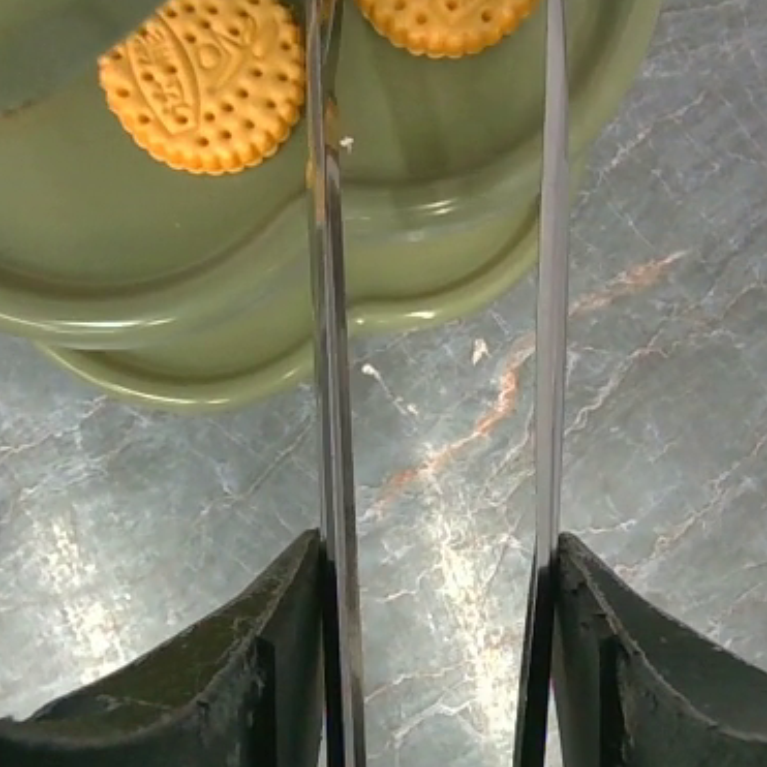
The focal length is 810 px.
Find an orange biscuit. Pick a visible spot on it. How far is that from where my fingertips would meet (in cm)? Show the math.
Where the fingertips would meet: pixel (437, 551), depth ≈ 14.9 cm
Orange biscuit: pixel (201, 85), depth ≈ 18.8 cm
Ahead = object depth − fingertip depth = 18.8 − 14.9 = 3.9 cm
Right of the fingertips ≈ -5.6 cm
Down from the fingertips ≈ -10.4 cm
Distance = √(ahead² + right² + down²) = √(3.9² + (-5.6)² + (-10.4)²) = 12.4 cm
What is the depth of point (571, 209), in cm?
35.2
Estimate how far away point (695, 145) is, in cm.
35.6
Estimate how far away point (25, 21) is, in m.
0.09
